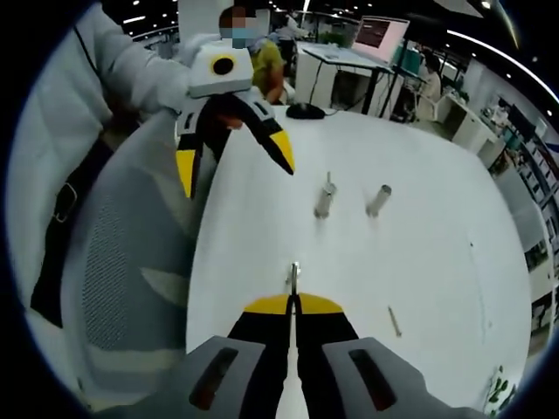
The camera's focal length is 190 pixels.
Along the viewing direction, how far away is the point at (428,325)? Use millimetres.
194
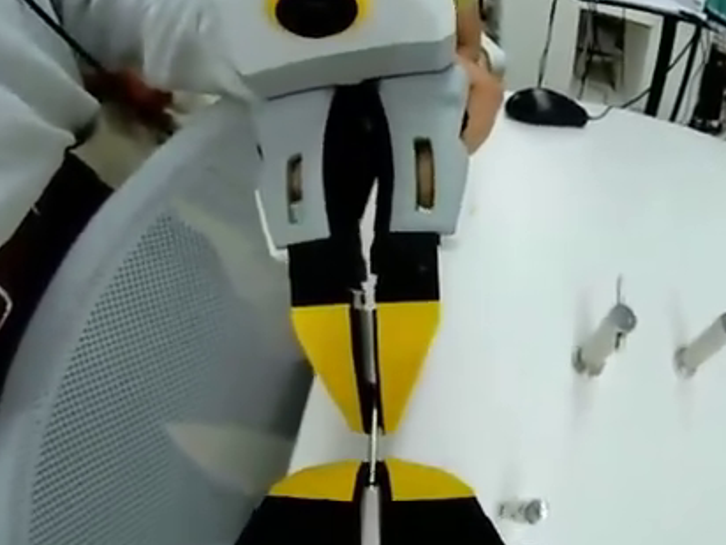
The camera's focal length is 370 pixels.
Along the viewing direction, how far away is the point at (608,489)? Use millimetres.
173
